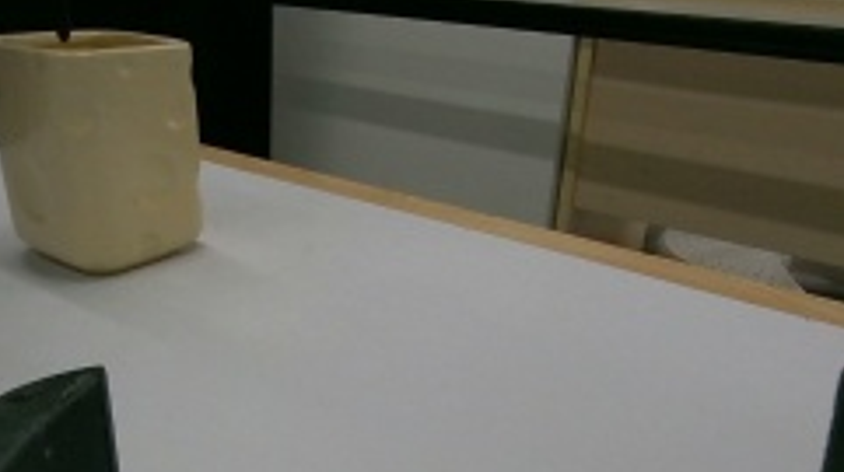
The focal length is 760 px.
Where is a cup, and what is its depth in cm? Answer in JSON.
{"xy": [92, 99], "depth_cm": 34.8}
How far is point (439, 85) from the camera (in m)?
1.59
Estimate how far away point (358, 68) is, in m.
1.68
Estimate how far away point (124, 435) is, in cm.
26.7
